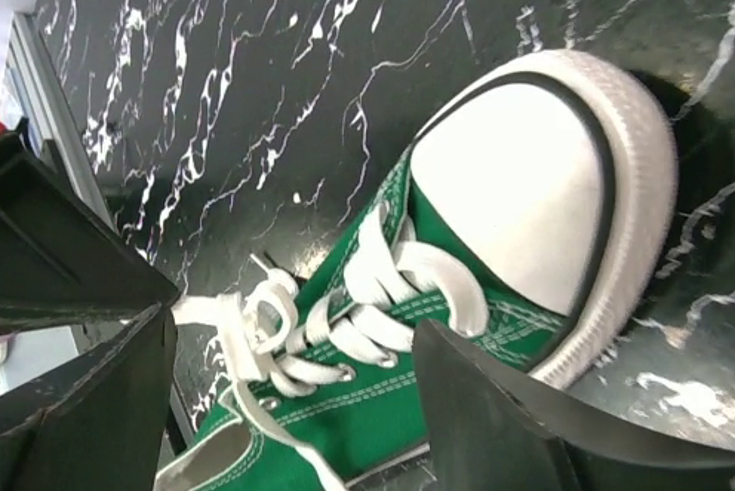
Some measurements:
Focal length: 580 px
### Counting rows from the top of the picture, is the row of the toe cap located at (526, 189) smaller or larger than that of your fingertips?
The row number is smaller for the toe cap located at (526, 189).

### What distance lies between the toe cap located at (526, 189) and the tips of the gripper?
That's about 0.076m.

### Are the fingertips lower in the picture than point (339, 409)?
No.

